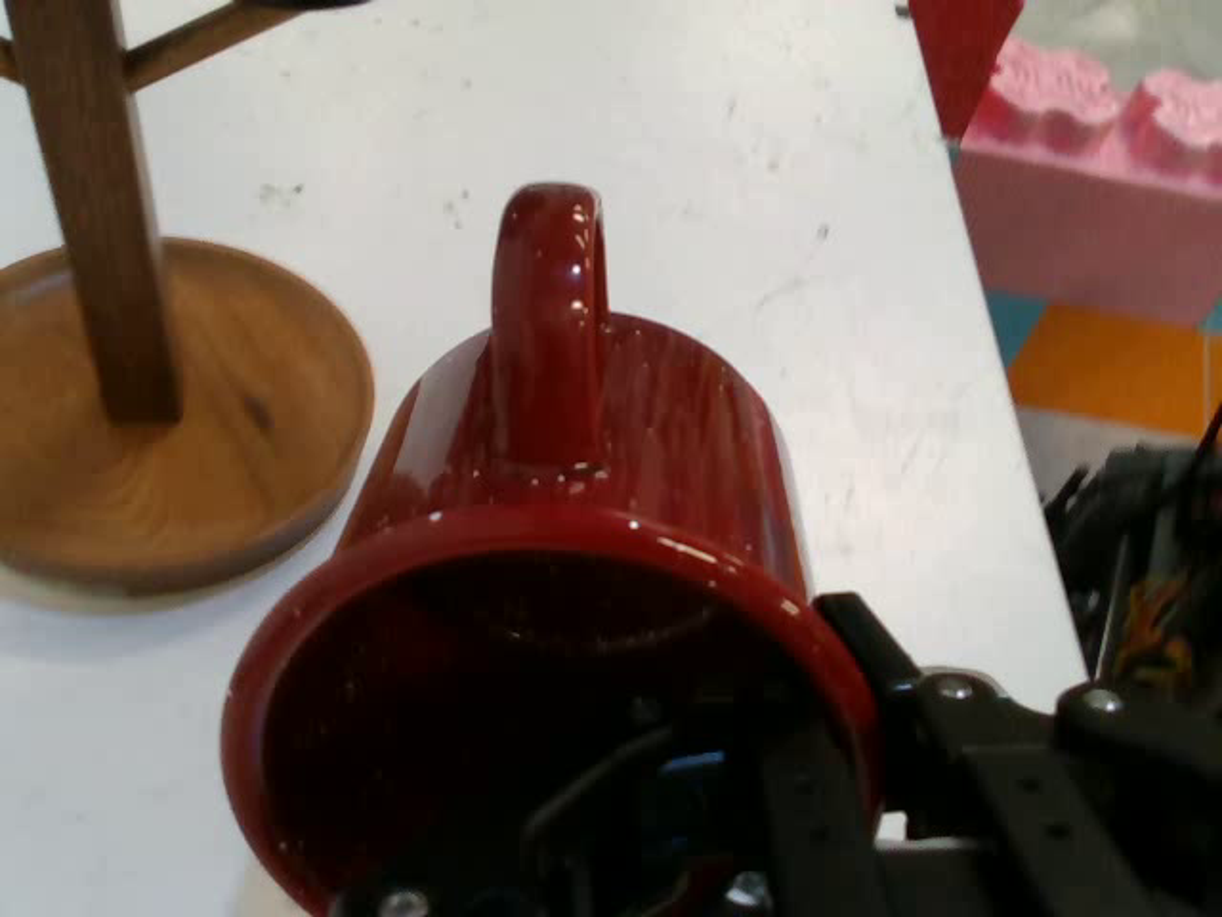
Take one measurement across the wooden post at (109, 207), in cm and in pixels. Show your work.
True size ≈ 2.4 cm
Edges: (60, 216), (150, 200)
Size in the image = sqrt((150 - 60)^2 + (216 - 200)^2) = 91 px
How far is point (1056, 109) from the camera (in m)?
1.026
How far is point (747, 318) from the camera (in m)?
0.482
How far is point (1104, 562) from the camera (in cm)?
77.5
